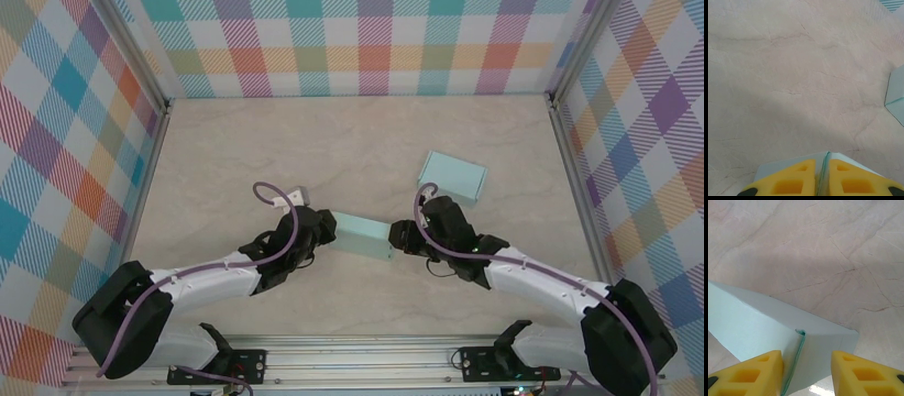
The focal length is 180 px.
Along the optical axis, the spot at pixel <798, 56> is offset behind the box located at <775, 167> by 9.6 centimeters.
Along the optical axis, the spot at pixel <871, 53> is offset behind the spot at pixel <901, 176> by 7.7 centimeters.
Along the optical axis, the spot at pixel <753, 47> is offset behind the spot at pixel <718, 177> by 6.1 centimeters.
